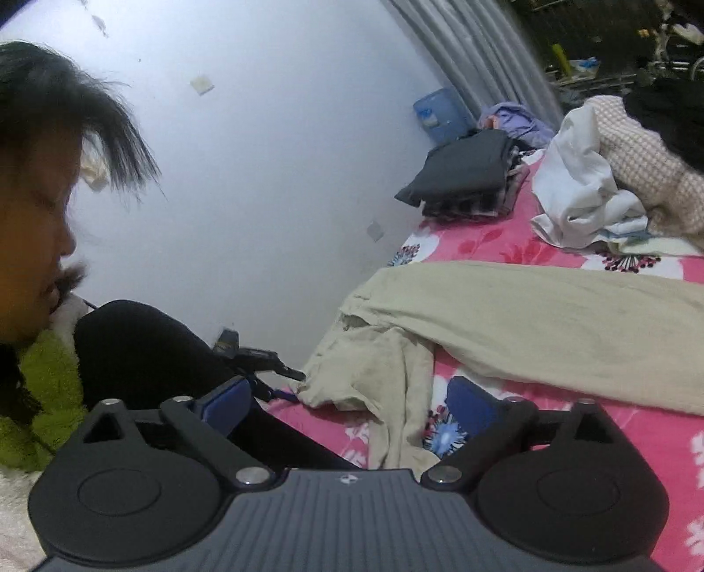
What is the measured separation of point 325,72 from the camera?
4.456 ft

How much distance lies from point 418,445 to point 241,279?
1.093 metres

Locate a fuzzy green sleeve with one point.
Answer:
(49,387)

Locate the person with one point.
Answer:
(40, 185)

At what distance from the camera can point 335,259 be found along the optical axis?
1529 millimetres

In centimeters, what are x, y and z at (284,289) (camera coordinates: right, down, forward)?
(-27.7, -4.6, 140.9)

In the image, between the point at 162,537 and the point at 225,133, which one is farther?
the point at 225,133

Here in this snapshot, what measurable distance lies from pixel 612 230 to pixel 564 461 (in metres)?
0.503

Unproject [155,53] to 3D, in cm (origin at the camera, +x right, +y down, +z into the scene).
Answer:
(-81.1, -103.7, 89.5)

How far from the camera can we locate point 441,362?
438mm

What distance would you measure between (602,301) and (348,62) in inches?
67.23

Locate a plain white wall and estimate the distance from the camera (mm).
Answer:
(264, 154), 1273 mm

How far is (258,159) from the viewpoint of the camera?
1264mm

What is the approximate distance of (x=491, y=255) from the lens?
519 mm

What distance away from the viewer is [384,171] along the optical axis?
1.633m

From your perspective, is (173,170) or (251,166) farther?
(251,166)

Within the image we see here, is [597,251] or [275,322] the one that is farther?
[275,322]

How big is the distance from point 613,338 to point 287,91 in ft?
5.017

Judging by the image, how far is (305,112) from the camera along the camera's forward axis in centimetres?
134.3

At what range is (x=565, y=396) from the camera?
0.289 metres
